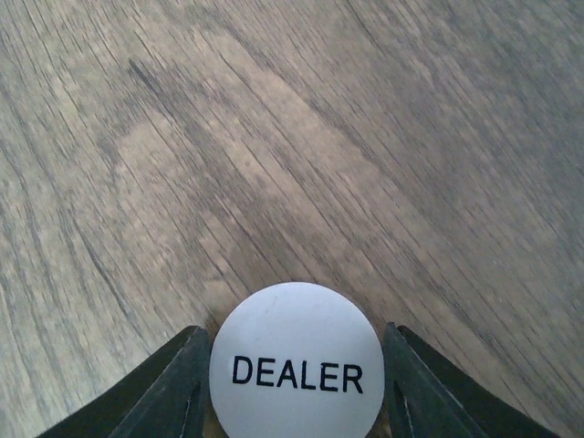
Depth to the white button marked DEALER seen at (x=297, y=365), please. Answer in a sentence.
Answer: Relative to the camera, the white button marked DEALER seen at (x=297, y=365) sits at a depth of 9.1 cm.
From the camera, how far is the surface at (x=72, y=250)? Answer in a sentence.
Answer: In this image, the depth of the surface at (x=72, y=250) is roughly 10.5 cm.
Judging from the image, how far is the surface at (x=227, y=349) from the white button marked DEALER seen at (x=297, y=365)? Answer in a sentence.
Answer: Between the surface at (x=227, y=349) and the white button marked DEALER seen at (x=297, y=365), the distance is 1.8 cm.
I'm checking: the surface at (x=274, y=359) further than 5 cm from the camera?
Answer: Yes
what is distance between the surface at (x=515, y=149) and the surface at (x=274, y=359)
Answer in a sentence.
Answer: Measured in 3D, the distance from the surface at (x=515, y=149) to the surface at (x=274, y=359) is 9.8 cm.
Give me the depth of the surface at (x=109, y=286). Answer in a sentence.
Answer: The photo places the surface at (x=109, y=286) at a depth of 10.2 cm.
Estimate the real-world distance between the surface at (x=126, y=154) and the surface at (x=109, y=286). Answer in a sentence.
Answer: The surface at (x=126, y=154) and the surface at (x=109, y=286) are 4.1 cm apart.
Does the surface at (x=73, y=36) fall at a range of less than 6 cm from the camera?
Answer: No
